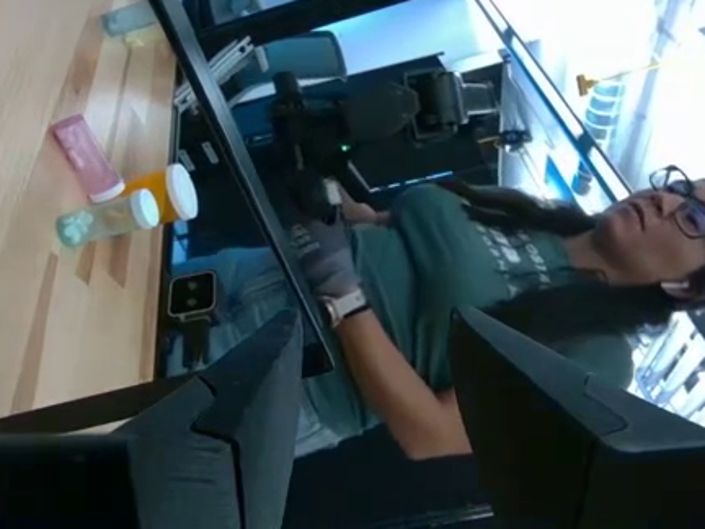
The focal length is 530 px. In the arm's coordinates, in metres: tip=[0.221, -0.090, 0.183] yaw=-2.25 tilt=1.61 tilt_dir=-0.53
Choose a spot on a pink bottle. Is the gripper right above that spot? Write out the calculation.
Pink bottle: at (101, 183)
Where the gripper would land: left of the picture
Error right in the picture ≈ -0.055 m, ignoring height (the point only appears right of the landing spot because of the viewpoint)
Error up in the picture ≈ 0.304 m
Picture right, in the arm's axes = (cos(yaw), sin(yaw)) = (cos(-2.25), sin(-2.25)) = (-0.628, -0.778)
Picture up, in the arm's axes = (-sin(yaw), cos(yaw)) = (0.778, -0.628)
Move = error right × picture right + error up × picture up = -0.055 × (-0.628, -0.778) + 0.304 × (0.778, -0.628) = (0.271, -0.148) m
New position = tip + move = (0.221, -0.090) + (0.271, -0.148) = (0.492, -0.238) m
Length of the move = √(0.271² + (-0.148)²) = 0.309 m
Lined up (within 0.02 m)? 0.309 ≥ 0.02, so no
